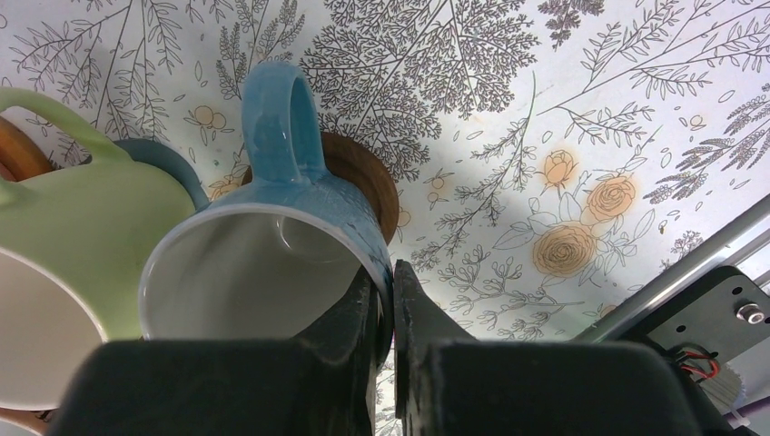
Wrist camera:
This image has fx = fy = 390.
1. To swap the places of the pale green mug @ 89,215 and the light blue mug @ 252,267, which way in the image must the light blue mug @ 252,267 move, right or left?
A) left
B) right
A
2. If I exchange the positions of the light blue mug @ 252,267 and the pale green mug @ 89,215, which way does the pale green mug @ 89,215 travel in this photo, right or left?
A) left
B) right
B
